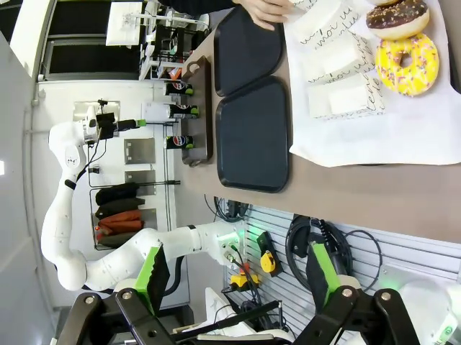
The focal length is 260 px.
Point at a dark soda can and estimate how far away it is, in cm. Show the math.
Pixel: (176, 111)
Edge pixels: (168, 111), (198, 111)
Span in pixels = 198 - 168 = 30 px
Physical span ≈ 11.4 cm
Depth = focal length × physical span / span in pixels = 260 × 11.4 / 30 = 98.8 cm
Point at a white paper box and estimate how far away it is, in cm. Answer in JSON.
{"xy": [354, 97], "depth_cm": 32.9}
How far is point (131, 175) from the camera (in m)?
4.604
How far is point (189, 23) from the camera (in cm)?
346.1
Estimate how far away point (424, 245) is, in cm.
39.4
